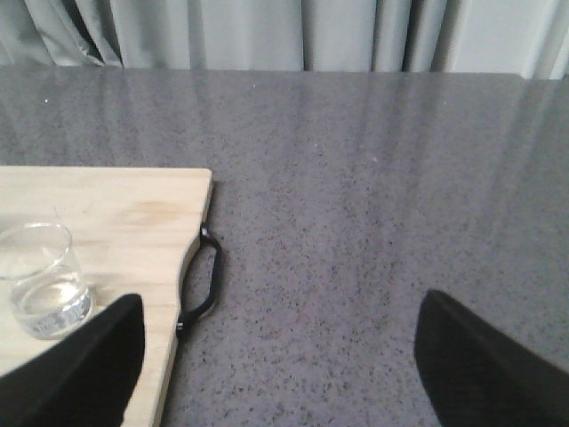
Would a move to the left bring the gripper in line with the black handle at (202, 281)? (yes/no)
Yes.
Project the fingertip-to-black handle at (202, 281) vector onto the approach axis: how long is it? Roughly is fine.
20 centimeters.
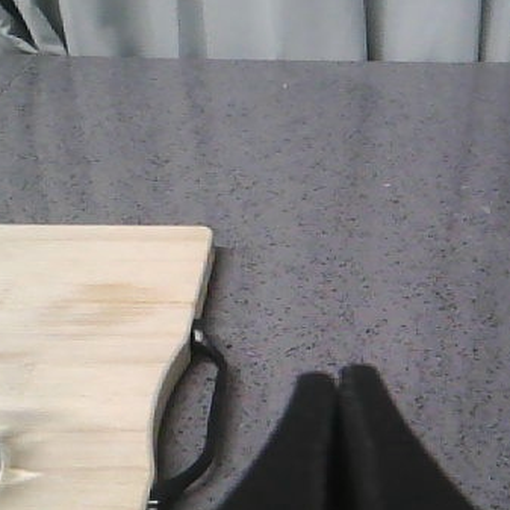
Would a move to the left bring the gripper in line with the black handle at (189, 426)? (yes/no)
Yes.
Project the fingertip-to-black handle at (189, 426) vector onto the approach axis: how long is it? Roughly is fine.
19 centimeters.
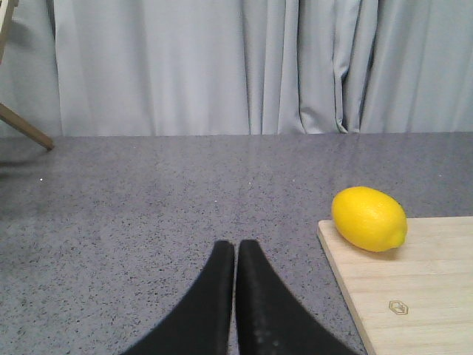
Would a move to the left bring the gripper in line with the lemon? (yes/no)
No.
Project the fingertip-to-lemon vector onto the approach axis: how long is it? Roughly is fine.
24 centimeters.
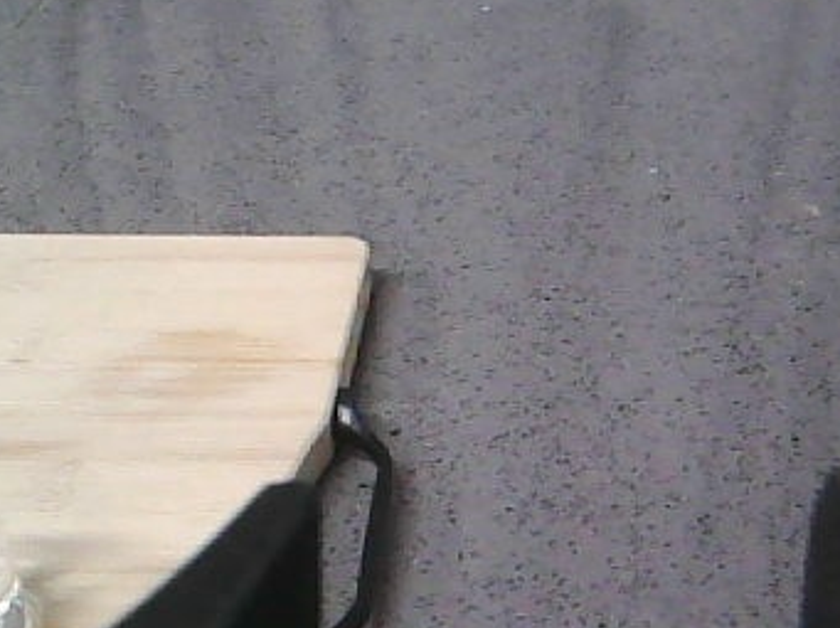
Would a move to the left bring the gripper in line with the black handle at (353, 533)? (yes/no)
Yes.
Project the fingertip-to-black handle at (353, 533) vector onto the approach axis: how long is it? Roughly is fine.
20 centimeters.
